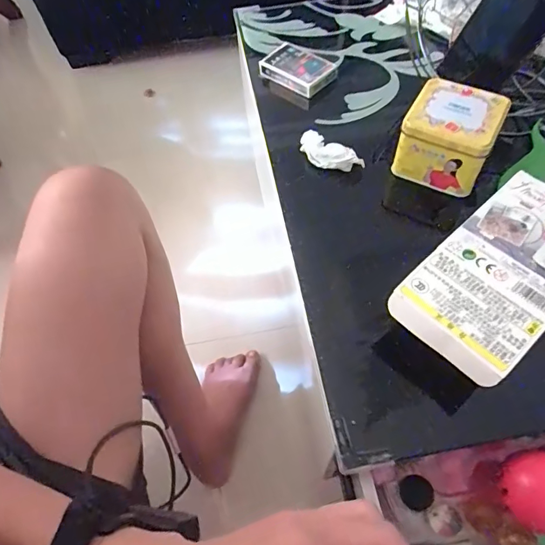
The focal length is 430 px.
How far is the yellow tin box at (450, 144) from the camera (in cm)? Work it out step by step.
Edges: (467, 85), (431, 189)
Real span ≈ 11.8 cm
Span in pixels = √((467 − 431)² + (189 − 85)²) = 110 px
Distance = focal length × real span / span in pixels = 430 × 11.8 / 110 = 46.1 cm
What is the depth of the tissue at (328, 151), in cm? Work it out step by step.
Edges: (300, 137), (364, 167)
Real span ≈ 8.1 cm
Span in pixels = √((364 − 300)² + (167 − 137)²) = 71 px
Distance = focal length × real span / span in pixels = 430 × 8.1 / 71 = 49.1 cm
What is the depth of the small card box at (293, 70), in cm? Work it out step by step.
Edges: (267, 55), (328, 84)
Real span ≈ 9.2 cm
Span in pixels = √((328 − 267)² + (84 − 55)²) = 68 px
Distance = focal length × real span / span in pixels = 430 × 9.2 / 68 = 58.2 cm
